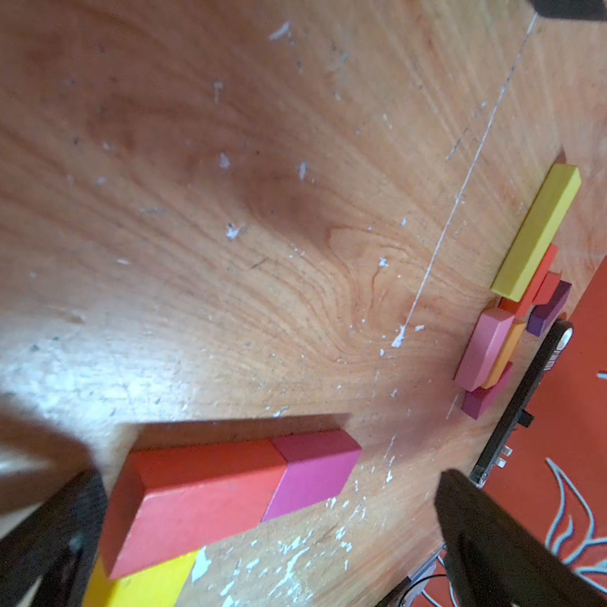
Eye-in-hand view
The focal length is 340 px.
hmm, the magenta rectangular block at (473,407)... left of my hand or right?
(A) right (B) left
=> (A)
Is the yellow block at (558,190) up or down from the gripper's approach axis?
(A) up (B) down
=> (A)
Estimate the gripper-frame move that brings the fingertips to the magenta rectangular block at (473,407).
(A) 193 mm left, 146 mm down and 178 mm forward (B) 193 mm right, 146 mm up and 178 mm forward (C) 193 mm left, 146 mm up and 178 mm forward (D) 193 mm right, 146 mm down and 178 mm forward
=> (D)
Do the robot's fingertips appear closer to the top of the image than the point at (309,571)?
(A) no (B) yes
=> (B)
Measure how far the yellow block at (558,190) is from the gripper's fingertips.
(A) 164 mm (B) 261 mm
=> (B)
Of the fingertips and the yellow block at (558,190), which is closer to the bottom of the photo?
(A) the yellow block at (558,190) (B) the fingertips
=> (B)
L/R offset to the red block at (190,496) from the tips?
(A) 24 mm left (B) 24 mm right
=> (A)
